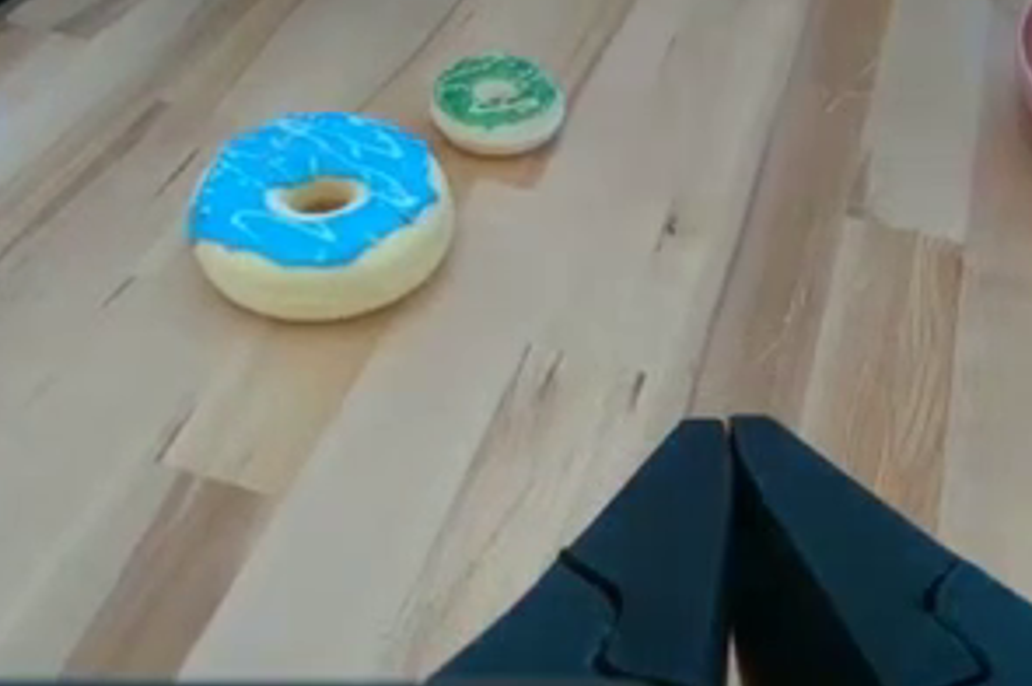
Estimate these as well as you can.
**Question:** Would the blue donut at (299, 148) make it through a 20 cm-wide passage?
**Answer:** Yep

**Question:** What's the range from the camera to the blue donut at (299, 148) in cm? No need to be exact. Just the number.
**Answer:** 38

